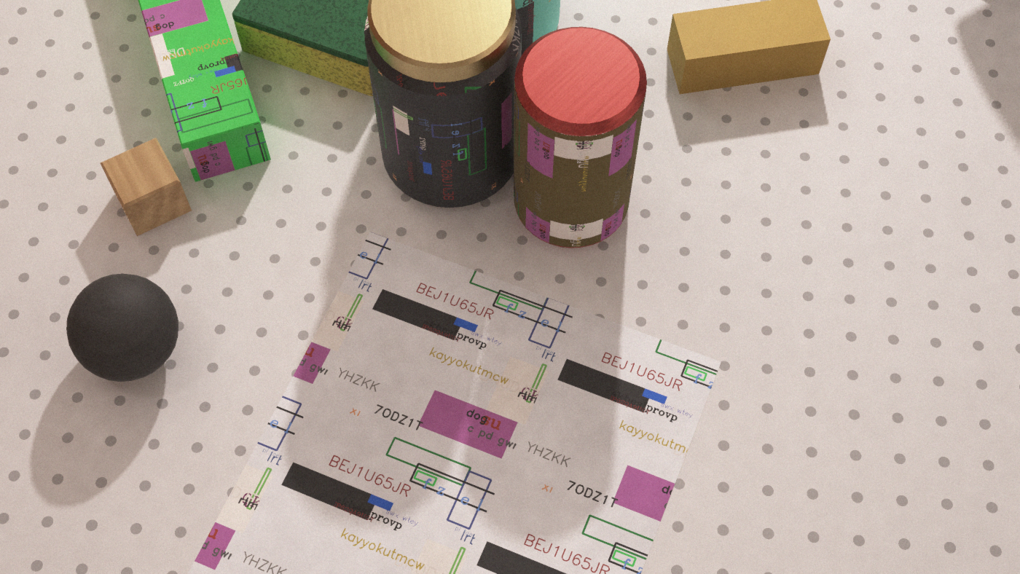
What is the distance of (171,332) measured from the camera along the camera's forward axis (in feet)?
2.34

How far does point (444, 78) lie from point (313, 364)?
6.91 inches

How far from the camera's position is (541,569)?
2.267 feet

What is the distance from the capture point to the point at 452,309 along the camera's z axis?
2.486ft

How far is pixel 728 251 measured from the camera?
775 millimetres

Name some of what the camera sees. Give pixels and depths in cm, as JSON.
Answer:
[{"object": "cube", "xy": [146, 186], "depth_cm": 75.5}, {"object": "ball", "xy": [122, 327], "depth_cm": 69.4}]

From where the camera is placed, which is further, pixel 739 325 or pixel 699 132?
pixel 699 132

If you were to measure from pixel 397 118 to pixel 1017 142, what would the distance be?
1.211ft

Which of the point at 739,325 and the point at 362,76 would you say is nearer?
the point at 739,325

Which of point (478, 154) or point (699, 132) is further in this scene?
point (699, 132)

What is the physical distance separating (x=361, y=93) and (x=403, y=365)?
0.18 meters

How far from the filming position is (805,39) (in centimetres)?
80.0

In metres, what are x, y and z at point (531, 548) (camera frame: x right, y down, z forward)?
(0.011, 0.132, 0.696)

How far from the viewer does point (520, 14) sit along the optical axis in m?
0.79

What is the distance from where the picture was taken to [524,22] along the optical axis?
0.79 m

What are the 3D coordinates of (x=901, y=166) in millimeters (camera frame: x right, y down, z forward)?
(228, -70, 801)

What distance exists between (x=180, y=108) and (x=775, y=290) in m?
0.35

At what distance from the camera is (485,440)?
723mm
